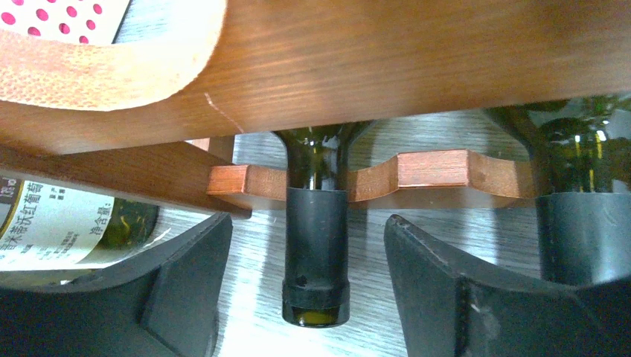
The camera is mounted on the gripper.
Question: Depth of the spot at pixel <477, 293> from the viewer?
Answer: 0.067m.

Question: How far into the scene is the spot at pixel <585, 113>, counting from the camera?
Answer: 0.098m.

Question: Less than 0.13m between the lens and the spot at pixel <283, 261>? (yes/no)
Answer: No.

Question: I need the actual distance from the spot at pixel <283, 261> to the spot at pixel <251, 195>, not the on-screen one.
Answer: 0.048m.

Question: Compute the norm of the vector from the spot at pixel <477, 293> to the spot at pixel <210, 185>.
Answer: 0.125m.

